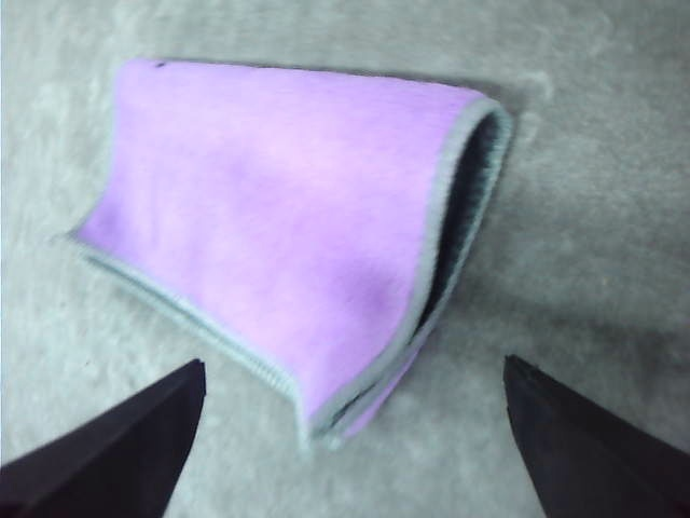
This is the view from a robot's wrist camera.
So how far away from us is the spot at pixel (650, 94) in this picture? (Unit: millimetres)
128 millimetres.

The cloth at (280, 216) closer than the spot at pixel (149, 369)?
Yep.

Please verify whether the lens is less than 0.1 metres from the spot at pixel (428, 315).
Nope.

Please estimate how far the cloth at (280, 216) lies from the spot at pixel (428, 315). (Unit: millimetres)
72 millimetres.

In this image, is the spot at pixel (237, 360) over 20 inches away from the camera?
Nope.

